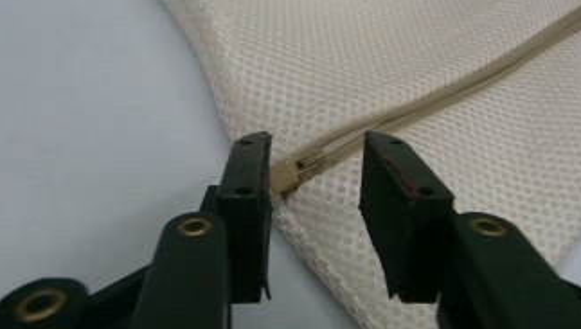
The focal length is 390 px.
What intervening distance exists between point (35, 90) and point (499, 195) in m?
0.192

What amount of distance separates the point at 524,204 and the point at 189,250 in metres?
0.143

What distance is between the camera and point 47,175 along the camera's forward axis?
0.139 metres

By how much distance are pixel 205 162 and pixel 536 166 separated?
139mm

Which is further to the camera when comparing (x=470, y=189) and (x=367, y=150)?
(x=470, y=189)

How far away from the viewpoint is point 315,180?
0.416 ft

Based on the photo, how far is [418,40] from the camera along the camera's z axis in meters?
0.194

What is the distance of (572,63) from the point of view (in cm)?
20.4

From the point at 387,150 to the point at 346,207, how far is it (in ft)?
0.112

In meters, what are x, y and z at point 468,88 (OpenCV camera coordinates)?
(0.082, -0.035, 0.181)

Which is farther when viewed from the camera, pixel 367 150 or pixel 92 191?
pixel 92 191

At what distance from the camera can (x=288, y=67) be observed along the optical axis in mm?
166

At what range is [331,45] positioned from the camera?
0.181 metres

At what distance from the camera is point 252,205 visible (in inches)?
2.97

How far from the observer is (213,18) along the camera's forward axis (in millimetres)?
162

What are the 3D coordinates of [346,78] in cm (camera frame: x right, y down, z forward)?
(2.4, -3.8, 17.1)

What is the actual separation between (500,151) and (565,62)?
7.9cm

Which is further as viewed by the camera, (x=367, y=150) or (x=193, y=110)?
(x=193, y=110)

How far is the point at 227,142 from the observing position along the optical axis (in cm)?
15.6

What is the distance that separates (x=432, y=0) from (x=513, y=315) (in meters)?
0.200

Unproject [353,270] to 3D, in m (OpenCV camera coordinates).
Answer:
(0.018, 0.030, 0.113)
